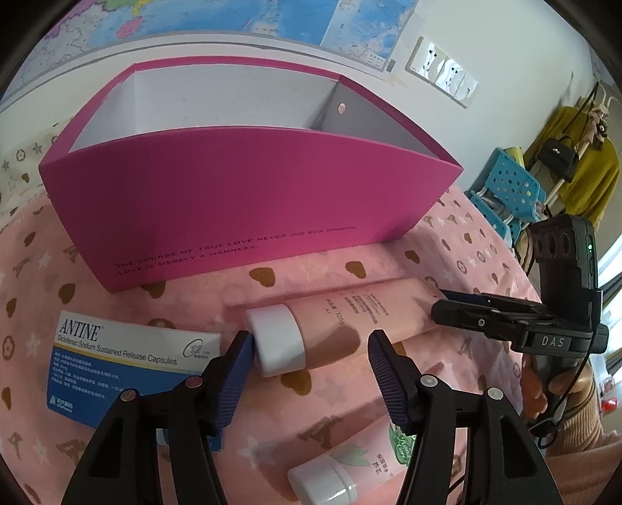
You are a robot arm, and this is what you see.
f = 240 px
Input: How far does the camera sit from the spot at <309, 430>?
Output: The distance between the lens and the spot at <309, 430> is 11.8 centimeters.
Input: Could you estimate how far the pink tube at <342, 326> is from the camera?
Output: Along the camera's viewing axis, the pink tube at <342, 326> is 13.0 centimeters out.
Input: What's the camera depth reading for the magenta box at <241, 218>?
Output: The camera sees the magenta box at <241, 218> at a depth of 12.7 centimeters.
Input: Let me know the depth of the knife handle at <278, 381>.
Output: No knife handle in view, so I can't say.
